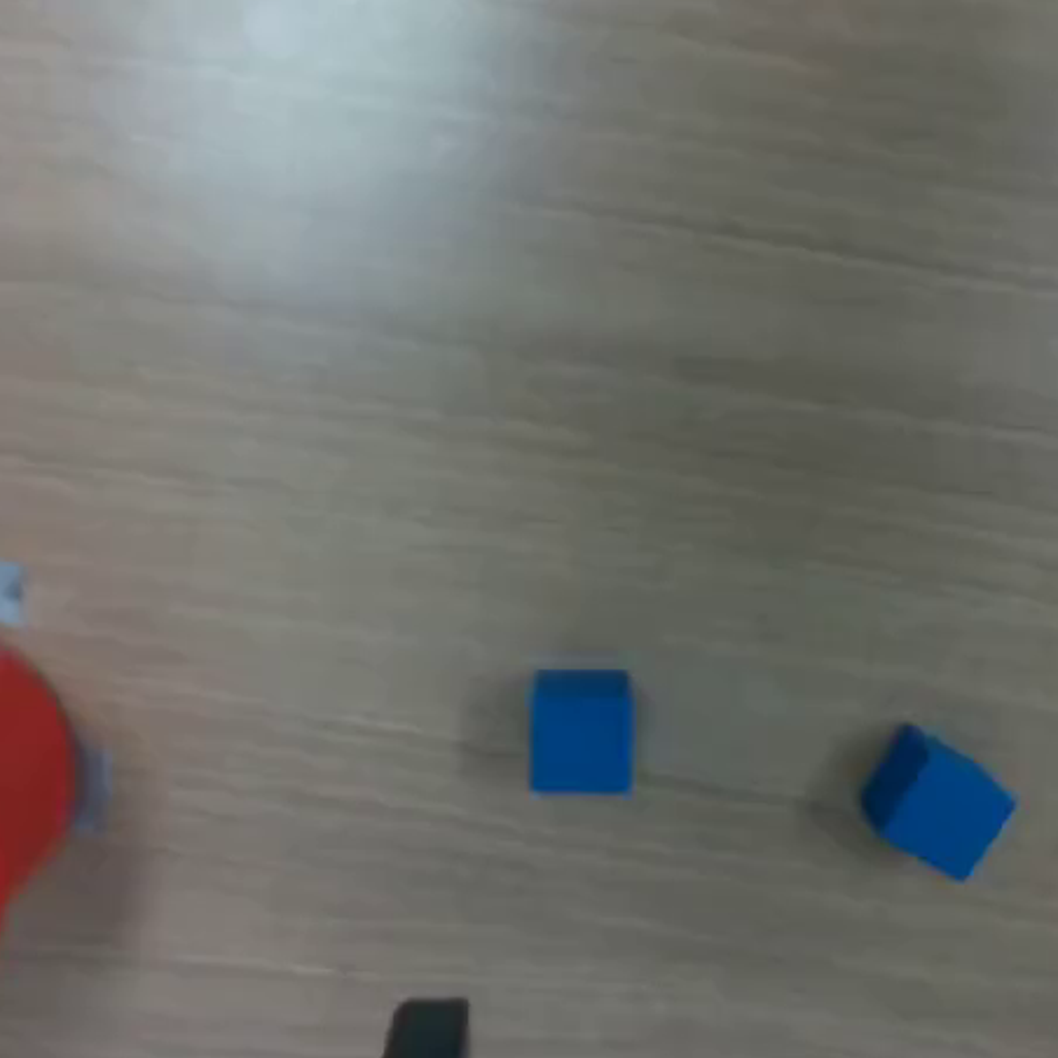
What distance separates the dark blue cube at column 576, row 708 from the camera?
Its depth is about 35.3 centimetres.

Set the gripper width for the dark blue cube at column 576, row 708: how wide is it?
2.5 centimetres, roughly.

